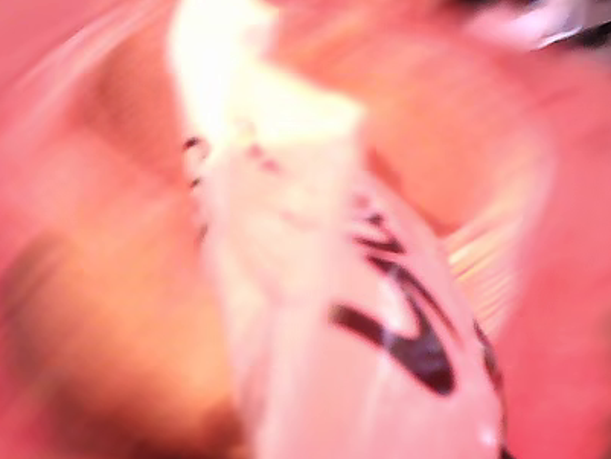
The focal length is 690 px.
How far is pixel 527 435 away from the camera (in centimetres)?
33.5

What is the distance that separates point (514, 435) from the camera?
0.335m

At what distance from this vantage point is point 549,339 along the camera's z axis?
0.383 metres

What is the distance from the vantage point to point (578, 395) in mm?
355

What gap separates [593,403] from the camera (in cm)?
35.2

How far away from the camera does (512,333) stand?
1.260 feet
